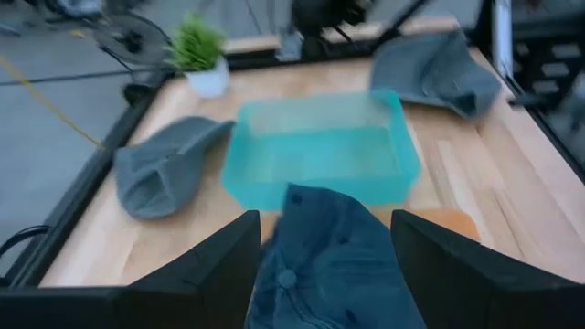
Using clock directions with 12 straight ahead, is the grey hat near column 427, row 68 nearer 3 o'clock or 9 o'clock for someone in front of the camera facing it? 9 o'clock
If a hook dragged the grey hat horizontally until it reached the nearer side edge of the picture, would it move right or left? right
